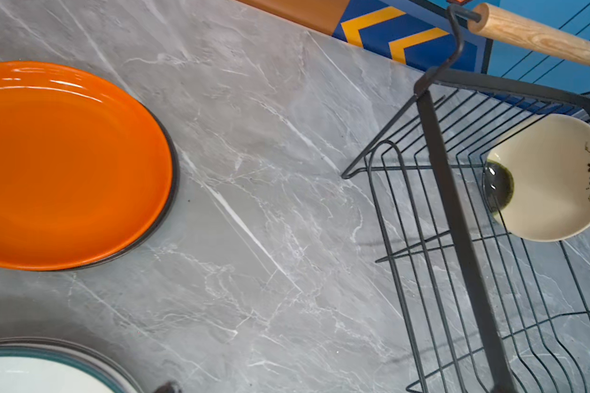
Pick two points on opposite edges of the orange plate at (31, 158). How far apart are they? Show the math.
True size: about 15.0 cm
Edge pixels: (32, 62), (32, 269)
Size in pixels = 269 - 62 = 207 px
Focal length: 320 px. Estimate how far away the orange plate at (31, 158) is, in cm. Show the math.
Distance from the camera = focal length * true size / size in pixels = 320 * 15.0 / 207 = 23.2 cm
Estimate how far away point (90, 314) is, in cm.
24.0
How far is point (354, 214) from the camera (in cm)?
37.1
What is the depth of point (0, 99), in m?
0.236
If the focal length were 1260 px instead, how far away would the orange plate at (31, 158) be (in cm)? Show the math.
Distance from the camera = focal length * true size / size in pixels = 1260 * 15.0 / 207 = 91.3 cm
